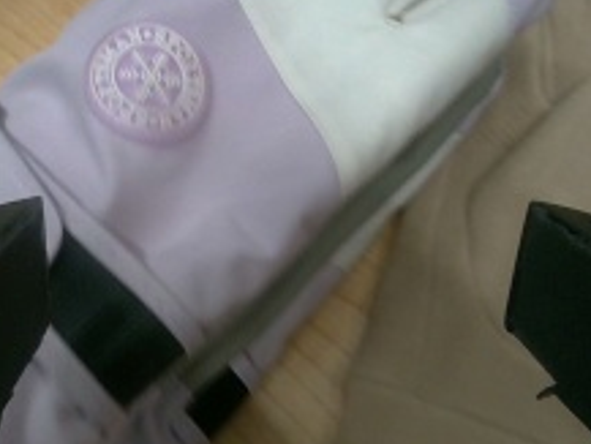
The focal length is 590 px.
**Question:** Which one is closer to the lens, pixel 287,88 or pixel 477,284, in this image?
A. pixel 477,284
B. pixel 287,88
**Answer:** B. pixel 287,88

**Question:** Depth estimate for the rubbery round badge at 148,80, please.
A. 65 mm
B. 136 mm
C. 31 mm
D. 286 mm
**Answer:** B. 136 mm

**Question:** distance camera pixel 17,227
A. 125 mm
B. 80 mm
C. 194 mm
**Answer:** B. 80 mm

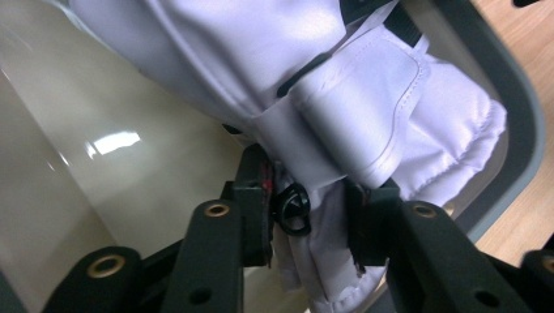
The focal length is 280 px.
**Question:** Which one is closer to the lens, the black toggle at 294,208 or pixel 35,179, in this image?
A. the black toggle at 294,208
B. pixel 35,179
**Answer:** A. the black toggle at 294,208

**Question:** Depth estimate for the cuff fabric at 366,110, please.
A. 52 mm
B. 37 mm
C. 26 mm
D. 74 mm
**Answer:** D. 74 mm

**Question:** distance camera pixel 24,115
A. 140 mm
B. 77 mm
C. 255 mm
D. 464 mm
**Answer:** A. 140 mm

